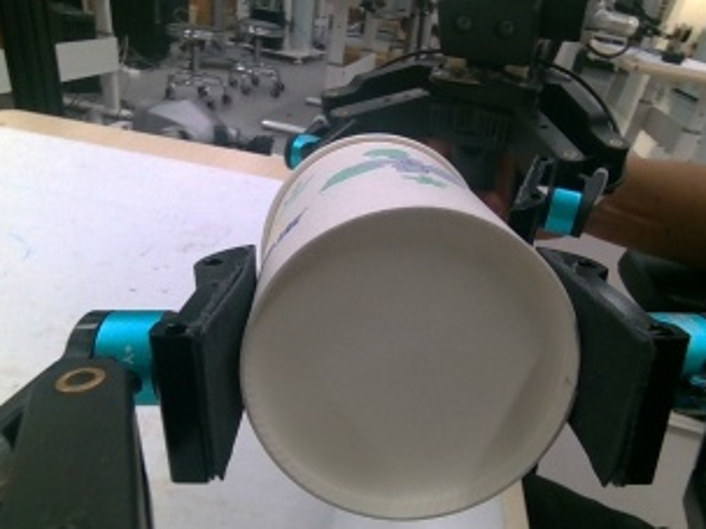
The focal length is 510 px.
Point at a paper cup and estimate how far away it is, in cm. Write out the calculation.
Location: (408, 367)
Edges: (272, 455), (506, 227)
Size in the image = √((506 - 272)² + (455 - 227)²) = 327 px
Real size ≈ 5.2 cm
Distance from the camera = focal length × real size / size in the image = 510 × 5.2 / 327 = 8.1 cm
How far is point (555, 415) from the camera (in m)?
0.083
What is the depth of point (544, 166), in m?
0.178
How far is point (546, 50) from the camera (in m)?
0.217
